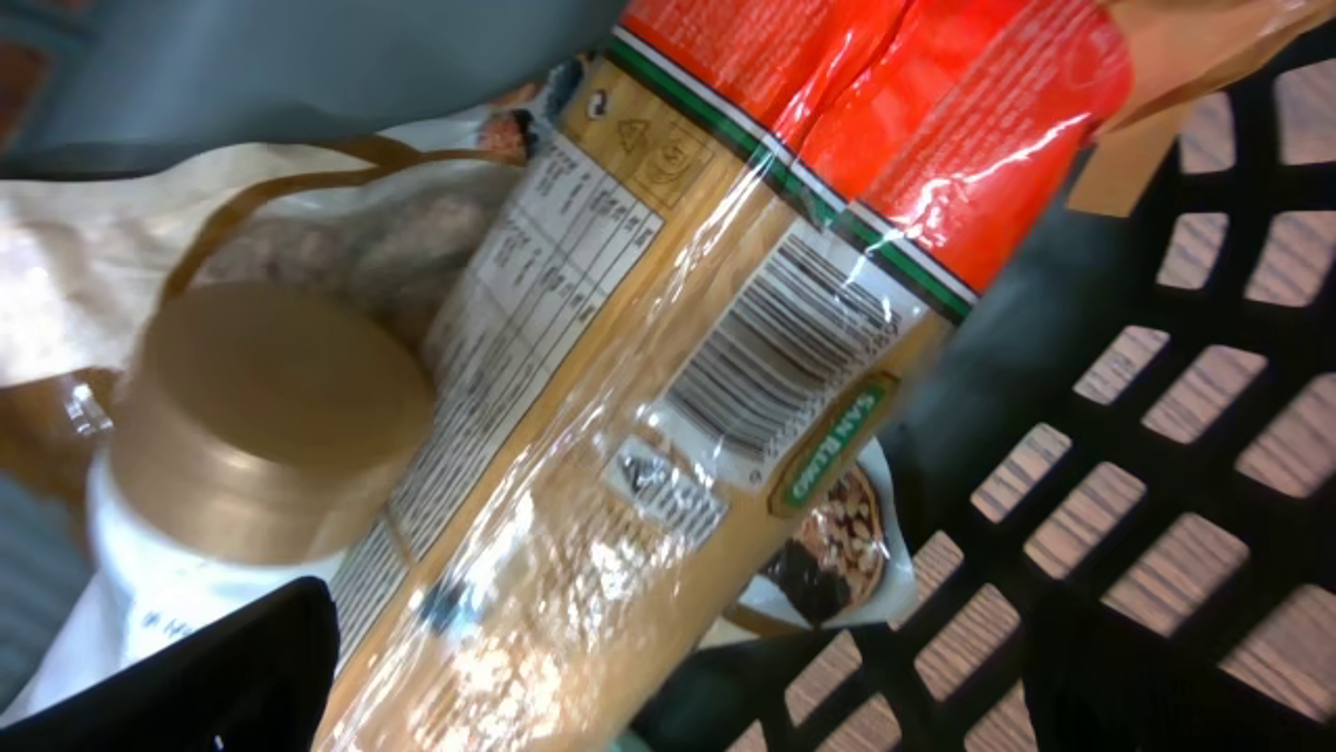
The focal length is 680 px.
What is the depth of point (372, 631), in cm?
12.9
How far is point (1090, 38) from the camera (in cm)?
9.1
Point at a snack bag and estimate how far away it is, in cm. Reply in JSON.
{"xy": [698, 314], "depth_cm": 10.6}
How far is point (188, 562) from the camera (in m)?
0.109
